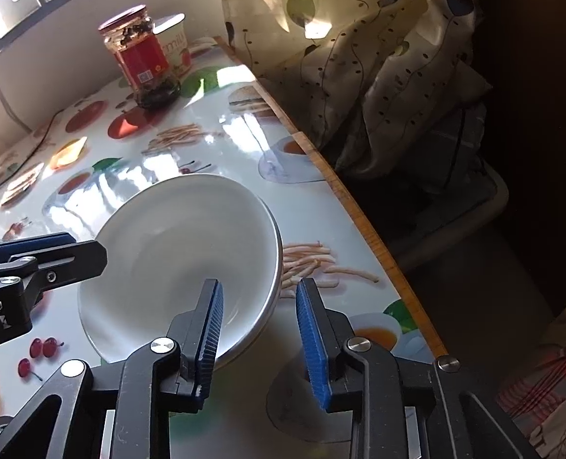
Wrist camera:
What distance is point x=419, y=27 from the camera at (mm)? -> roughly 323 millimetres
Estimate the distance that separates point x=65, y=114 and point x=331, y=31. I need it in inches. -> roughly 20 inches
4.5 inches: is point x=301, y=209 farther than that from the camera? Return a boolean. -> true
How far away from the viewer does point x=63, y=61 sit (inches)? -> roughly 16 inches
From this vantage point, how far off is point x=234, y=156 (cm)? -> roughly 25 centimetres
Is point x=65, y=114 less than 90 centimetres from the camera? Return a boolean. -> true
